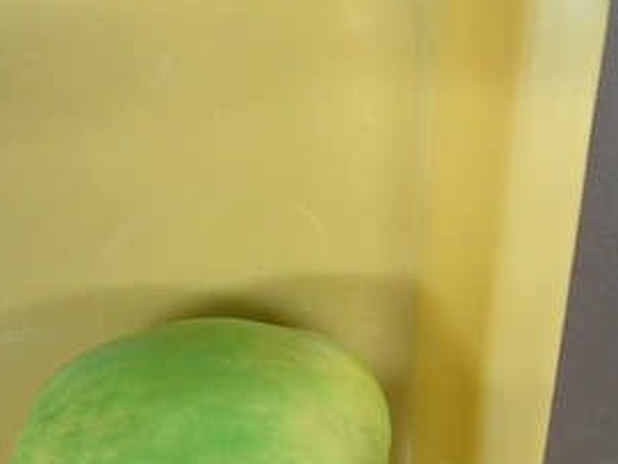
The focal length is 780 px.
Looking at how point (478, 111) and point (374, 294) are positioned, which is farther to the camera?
point (374, 294)

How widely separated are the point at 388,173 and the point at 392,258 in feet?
0.061

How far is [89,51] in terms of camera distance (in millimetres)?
151

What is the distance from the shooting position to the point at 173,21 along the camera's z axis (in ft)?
0.491

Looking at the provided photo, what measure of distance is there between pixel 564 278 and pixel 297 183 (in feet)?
0.181

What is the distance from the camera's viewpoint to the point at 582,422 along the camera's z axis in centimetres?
19.7

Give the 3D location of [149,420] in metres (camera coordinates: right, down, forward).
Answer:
(-0.026, 0.031, 0.125)

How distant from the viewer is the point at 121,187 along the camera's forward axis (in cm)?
16.2

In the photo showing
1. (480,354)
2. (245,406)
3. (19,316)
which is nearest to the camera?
(245,406)

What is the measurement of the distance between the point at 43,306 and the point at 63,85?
51mm

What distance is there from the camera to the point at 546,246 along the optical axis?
142 mm

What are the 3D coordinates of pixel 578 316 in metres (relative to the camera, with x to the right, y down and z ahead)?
(0.062, 0.020, 0.185)

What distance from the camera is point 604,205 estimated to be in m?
0.175

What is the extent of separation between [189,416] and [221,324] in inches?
1.14

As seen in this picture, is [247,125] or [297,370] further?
[247,125]

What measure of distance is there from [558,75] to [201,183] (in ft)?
0.237

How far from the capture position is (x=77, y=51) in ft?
0.496

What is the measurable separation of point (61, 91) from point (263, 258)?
5.5 centimetres

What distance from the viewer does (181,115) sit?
0.157m

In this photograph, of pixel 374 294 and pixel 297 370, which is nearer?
pixel 297 370

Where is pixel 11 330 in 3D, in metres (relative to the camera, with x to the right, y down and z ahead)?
(-0.069, 0.023, 0.174)

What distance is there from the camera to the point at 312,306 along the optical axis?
0.173 metres

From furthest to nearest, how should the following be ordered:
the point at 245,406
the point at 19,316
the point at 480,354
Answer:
1. the point at 19,316
2. the point at 480,354
3. the point at 245,406
